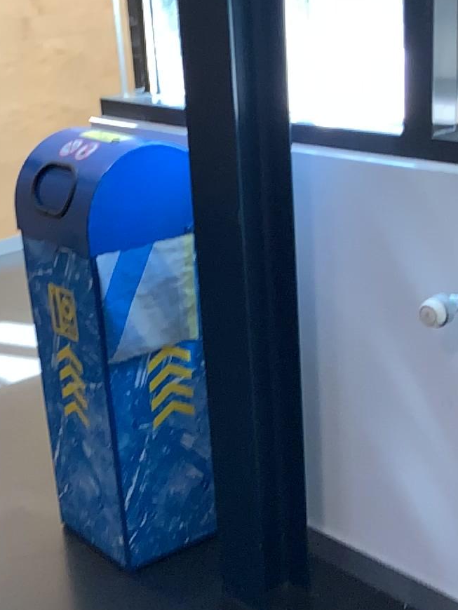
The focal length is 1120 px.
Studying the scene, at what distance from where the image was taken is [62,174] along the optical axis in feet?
8.64

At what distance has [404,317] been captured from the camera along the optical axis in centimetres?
244

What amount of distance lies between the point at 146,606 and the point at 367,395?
2.49ft

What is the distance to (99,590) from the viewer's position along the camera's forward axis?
9.19 feet

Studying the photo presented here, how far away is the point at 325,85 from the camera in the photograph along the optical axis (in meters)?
2.43

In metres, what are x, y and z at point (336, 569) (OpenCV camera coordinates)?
(0.27, 0.67, 2.80)

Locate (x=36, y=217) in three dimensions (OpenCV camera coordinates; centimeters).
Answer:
(-46, -21, 267)

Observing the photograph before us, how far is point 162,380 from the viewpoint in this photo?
9.22 feet

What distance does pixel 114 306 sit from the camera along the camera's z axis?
2669 mm

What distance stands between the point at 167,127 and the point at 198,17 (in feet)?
2.24

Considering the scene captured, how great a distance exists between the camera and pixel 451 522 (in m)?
2.45

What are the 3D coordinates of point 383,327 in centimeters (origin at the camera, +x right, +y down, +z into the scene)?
(34, 5, 250)

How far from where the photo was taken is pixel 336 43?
2.36 m

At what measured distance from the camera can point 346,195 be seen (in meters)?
2.50
